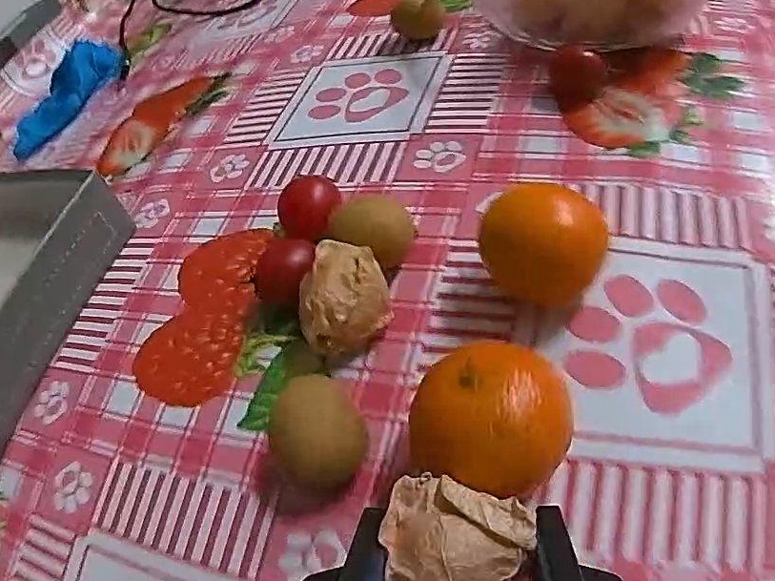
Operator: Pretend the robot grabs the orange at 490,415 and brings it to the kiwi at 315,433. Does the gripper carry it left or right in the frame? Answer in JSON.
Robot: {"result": "left"}
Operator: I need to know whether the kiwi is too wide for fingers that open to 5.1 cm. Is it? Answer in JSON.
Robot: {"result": false}
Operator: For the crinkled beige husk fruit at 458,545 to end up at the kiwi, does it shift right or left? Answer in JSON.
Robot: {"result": "left"}
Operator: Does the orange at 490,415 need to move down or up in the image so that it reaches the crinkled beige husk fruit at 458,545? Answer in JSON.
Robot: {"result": "down"}
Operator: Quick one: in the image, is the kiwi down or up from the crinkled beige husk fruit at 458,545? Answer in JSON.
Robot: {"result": "up"}
